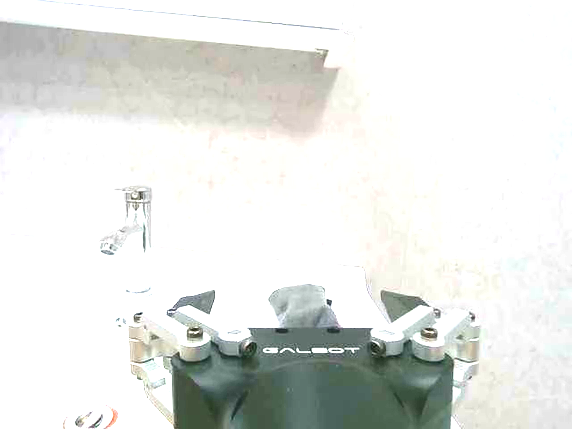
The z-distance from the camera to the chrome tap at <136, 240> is 566 mm.
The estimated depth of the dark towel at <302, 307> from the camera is 502 mm.
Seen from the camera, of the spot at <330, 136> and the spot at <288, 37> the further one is the spot at <330, 136>.
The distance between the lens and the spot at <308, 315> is 482 mm.
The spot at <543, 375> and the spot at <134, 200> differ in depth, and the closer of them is the spot at <134, 200>.
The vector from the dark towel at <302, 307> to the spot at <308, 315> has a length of 22 mm.
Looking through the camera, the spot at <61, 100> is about 621 mm away.
